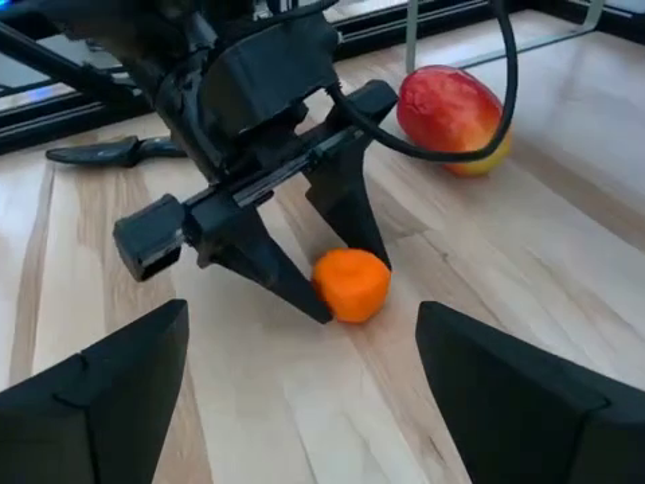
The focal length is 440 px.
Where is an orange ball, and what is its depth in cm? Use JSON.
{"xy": [350, 273], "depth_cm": 22.8}
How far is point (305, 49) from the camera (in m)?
0.188
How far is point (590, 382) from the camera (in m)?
0.066
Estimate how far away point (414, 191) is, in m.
0.316
